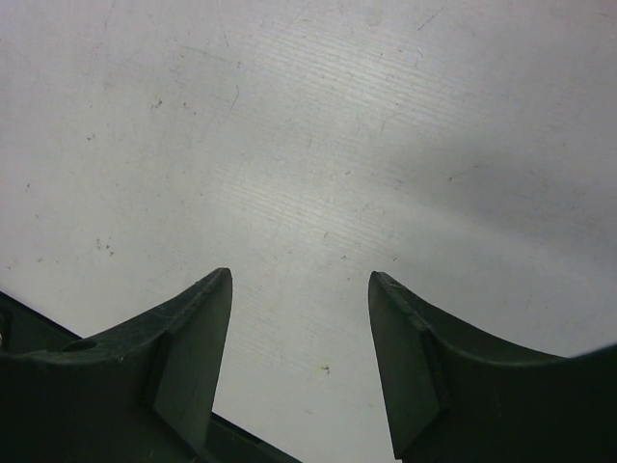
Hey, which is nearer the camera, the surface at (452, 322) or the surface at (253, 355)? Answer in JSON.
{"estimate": "surface at (452, 322)"}
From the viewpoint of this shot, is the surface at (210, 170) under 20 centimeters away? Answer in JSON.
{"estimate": false}
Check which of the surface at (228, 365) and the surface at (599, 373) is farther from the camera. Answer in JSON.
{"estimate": "surface at (228, 365)"}
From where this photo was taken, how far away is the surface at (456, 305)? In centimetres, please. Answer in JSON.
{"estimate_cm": 27.3}
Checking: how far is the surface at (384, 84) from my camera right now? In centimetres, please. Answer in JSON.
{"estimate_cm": 25.1}
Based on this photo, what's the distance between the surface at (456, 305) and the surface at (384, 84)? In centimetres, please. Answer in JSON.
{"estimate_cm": 16.4}
